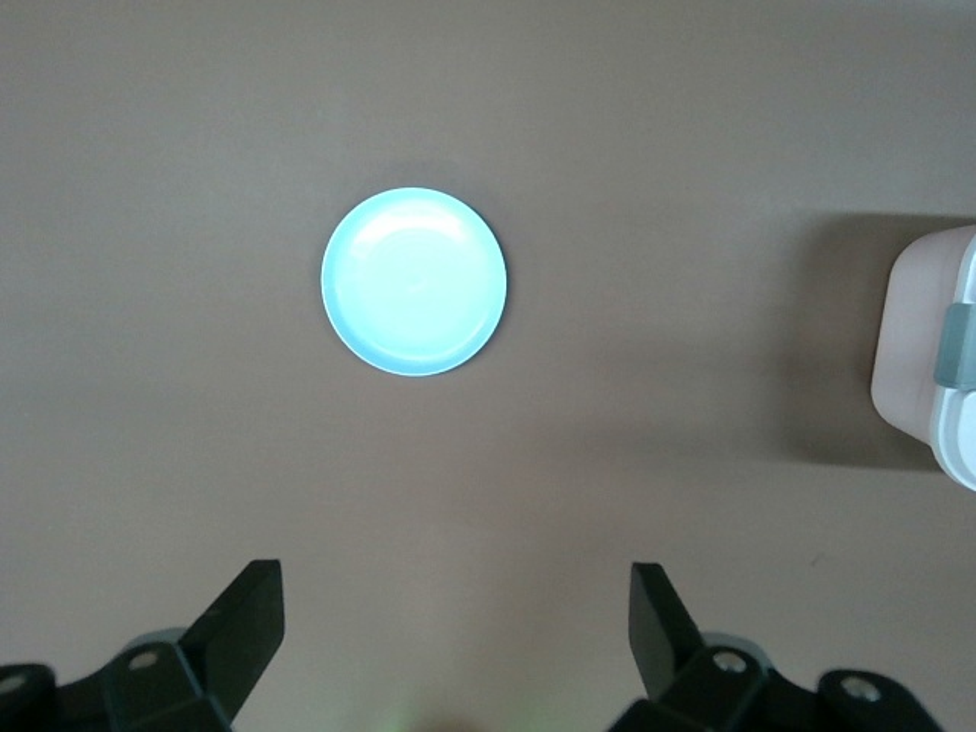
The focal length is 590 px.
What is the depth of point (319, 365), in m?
0.626
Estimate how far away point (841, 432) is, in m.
0.614
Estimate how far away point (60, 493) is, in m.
0.665
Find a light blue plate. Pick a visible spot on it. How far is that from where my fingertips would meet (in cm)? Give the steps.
Where the fingertips would meet: at (455, 596), depth ≈ 16.4 cm
Light blue plate: at (415, 285), depth ≈ 60.2 cm
Ahead = object depth - fingertip depth = 60.2 - 16.4 = 43.8 cm
Right of the fingertips ≈ -6.8 cm
Down from the fingertips ≈ -15.0 cm
Straight-line distance = √(ahead² + right² + down²) = √(43.8² + (-6.8)² + (-15.0)²) = 46.8 cm
